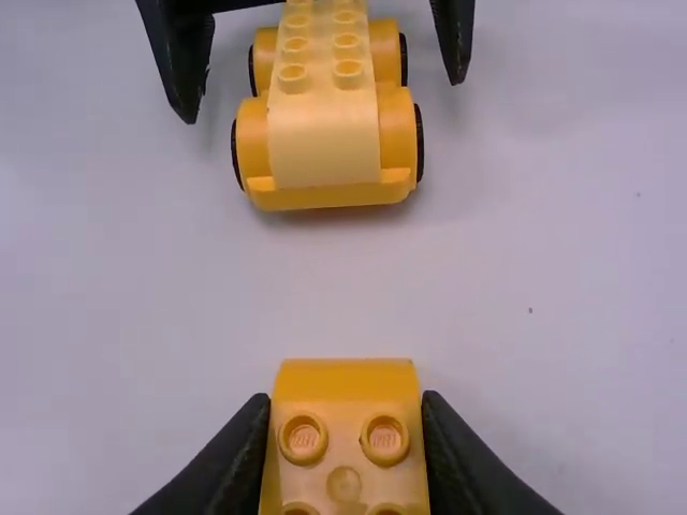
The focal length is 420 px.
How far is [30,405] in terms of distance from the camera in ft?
0.374

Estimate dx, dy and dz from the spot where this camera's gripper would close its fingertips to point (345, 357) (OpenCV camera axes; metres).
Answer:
(-0.001, -0.009, 0.021)

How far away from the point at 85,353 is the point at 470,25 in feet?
0.520

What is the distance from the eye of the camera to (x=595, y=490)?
0.306ft

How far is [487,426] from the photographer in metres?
0.103

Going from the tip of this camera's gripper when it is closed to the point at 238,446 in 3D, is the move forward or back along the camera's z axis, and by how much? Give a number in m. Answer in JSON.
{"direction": "back", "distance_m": 0.026}

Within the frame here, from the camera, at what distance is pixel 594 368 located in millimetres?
109

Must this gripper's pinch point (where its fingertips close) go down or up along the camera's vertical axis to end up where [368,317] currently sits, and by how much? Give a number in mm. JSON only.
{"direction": "up", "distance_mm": 19}

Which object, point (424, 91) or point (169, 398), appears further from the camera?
point (424, 91)

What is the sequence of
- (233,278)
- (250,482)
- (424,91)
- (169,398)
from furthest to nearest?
(424,91) → (233,278) → (169,398) → (250,482)

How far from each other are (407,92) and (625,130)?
0.307 ft

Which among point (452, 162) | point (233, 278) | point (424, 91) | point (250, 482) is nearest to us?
point (250, 482)

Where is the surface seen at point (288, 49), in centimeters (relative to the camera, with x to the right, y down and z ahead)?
(-1.8, -6.7, 13.3)

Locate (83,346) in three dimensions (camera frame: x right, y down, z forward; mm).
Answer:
(-78, 25, 124)

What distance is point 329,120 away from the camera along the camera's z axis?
0.391 ft

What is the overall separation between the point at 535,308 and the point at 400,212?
0.053 meters

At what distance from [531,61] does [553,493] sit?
0.593 feet

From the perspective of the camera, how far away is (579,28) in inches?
8.18

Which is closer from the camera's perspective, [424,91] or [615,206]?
[615,206]

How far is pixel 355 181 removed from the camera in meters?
0.125

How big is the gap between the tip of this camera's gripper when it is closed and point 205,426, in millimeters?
39

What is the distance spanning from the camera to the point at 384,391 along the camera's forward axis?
87 millimetres

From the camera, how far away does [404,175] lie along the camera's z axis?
127mm

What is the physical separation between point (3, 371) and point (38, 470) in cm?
3.4

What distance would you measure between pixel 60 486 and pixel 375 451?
81 millimetres

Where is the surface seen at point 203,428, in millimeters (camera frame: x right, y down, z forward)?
(-36, 43, 107)

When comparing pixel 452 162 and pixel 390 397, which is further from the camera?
pixel 452 162
